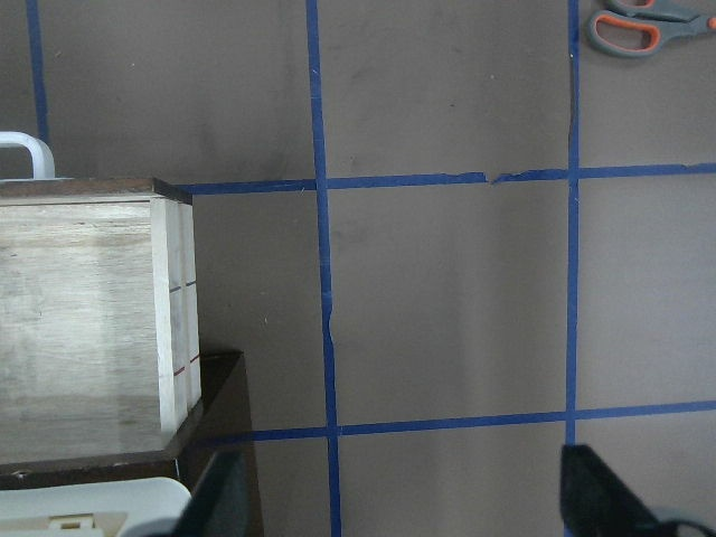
Q: Tell me how far into the scene the handle @ (43, 162) sits, measured from the camera. In inches, please. Tell me briefly.
A: 12.5 inches.
Q: am i left of the handle @ (43, 162)
Write 1 for yes and 0 for no.
A: 0
